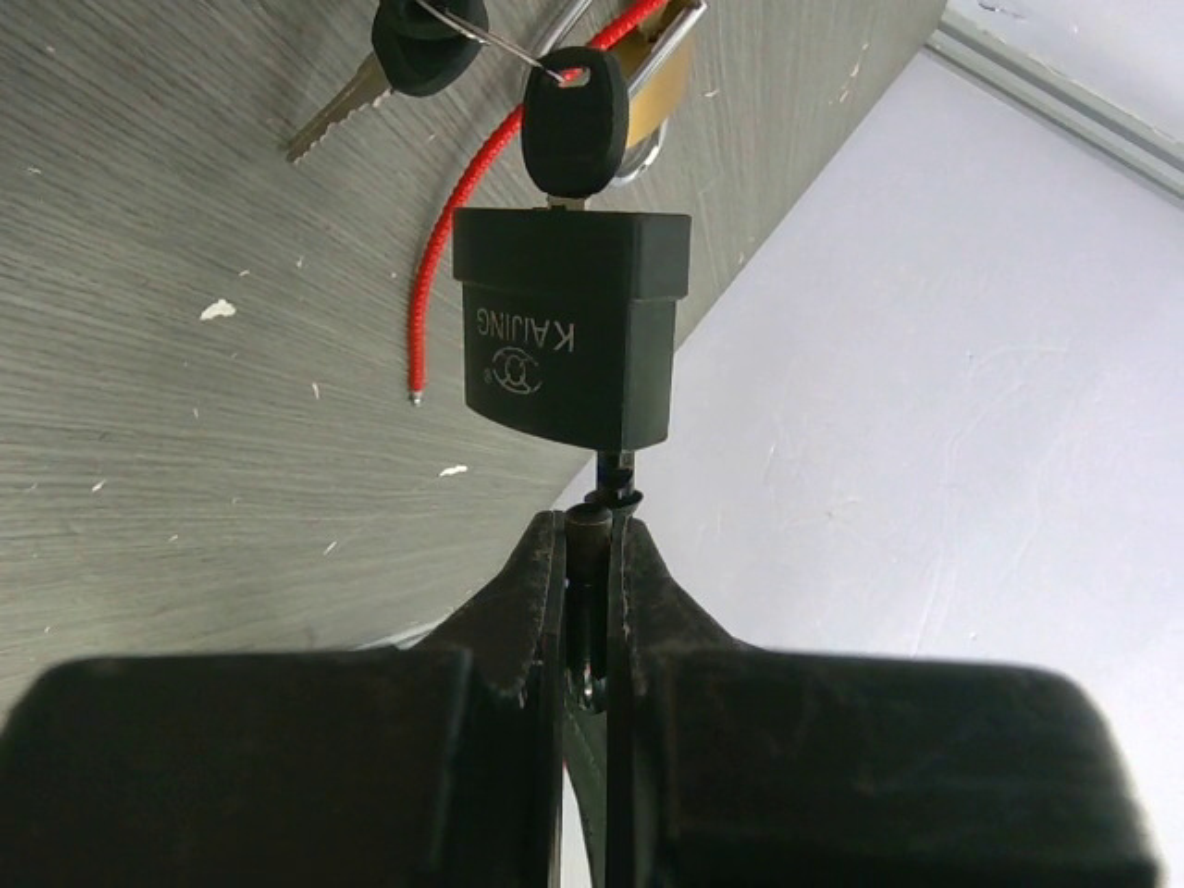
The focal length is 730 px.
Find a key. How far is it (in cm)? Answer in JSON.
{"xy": [578, 119], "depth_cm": 14.1}
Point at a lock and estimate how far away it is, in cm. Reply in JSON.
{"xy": [574, 295], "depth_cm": 14.2}
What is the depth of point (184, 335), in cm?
19.6
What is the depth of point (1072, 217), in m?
0.68
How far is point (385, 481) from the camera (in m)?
0.36
